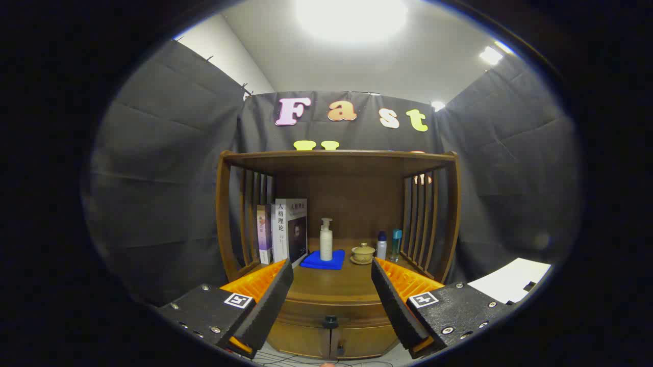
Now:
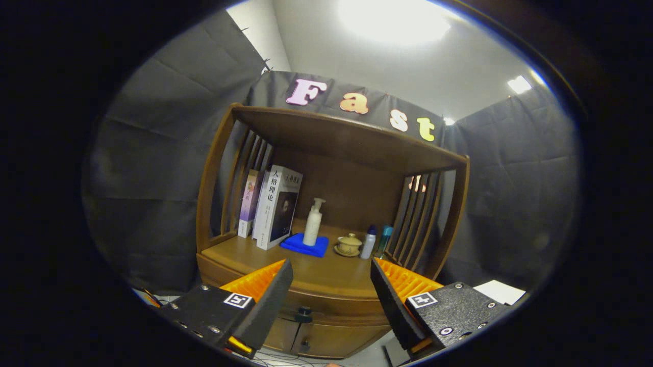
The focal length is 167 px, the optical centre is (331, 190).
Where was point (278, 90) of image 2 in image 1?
[265, 115]
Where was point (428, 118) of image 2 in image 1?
[417, 108]
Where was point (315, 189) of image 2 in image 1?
[322, 207]
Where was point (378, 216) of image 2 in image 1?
[387, 220]
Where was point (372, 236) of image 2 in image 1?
[383, 242]
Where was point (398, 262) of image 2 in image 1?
[412, 260]
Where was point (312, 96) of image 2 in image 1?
[299, 113]
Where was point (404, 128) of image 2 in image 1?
[395, 125]
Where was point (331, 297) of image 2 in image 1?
[352, 305]
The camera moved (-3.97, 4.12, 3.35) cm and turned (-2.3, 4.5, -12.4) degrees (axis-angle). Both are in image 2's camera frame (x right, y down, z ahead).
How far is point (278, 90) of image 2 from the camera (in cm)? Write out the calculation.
In image 1: (265, 115)
Lens distortion: too large to triangulate
Depth by eye: about 103.1 cm
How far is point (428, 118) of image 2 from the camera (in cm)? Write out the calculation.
In image 1: (417, 108)
Lens distortion: too large to triangulate
Depth by eye: about 123.9 cm
